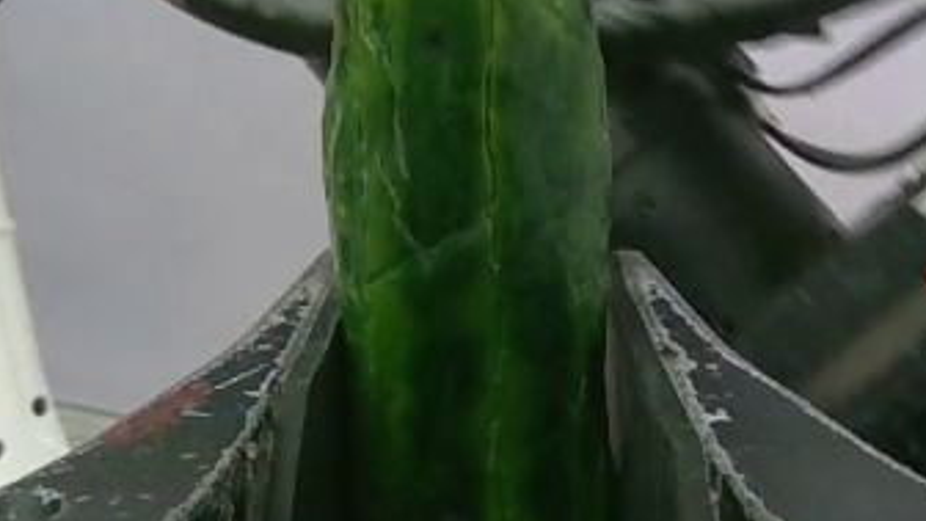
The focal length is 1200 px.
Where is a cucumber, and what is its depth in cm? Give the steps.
Position in the image: (461, 122)
Edges: (338, 283), (611, 276)
Apparent size = √((611 - 338)² + (283 - 276)²) = 273 px
True size ≈ 2.6 cm
Distance = focal length · true size / apparent size = 1200 · 2.6 / 273 = 11.4 cm
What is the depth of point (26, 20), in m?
0.672
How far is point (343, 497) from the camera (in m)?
0.120
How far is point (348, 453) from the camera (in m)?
0.116
